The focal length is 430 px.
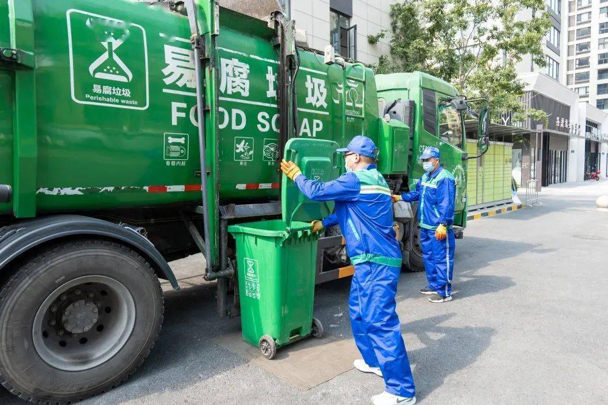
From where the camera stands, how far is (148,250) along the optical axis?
3.07 metres

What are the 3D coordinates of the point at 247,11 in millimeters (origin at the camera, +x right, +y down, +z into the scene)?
(-560, -1885, 4246)

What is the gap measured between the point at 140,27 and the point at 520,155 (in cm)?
2424

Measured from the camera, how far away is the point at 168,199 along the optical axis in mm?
3447

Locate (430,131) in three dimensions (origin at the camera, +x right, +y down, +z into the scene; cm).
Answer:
(182, -103, 621)

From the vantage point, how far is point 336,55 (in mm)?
4773

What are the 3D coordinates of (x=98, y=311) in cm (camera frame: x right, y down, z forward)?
(-142, 75, 299)

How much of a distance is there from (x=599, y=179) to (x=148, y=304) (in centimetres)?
4482

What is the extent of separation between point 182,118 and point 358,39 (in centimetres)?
1241

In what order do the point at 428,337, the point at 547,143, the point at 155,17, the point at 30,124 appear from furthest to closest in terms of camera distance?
the point at 547,143, the point at 428,337, the point at 155,17, the point at 30,124

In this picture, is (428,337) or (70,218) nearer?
(70,218)

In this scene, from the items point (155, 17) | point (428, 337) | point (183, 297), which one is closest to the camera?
point (155, 17)

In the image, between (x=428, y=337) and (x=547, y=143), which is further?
(x=547, y=143)

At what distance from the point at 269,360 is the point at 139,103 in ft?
7.23

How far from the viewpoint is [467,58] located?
13008 mm

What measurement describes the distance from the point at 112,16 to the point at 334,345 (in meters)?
3.08

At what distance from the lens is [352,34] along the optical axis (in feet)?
47.1

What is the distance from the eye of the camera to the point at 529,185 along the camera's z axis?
23.1 m

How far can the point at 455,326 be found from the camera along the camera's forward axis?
13.8 ft

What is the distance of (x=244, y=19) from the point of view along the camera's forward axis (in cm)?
377

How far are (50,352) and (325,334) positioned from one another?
219 centimetres

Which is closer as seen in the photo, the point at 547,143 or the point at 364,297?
the point at 364,297

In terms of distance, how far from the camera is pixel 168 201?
3.46m
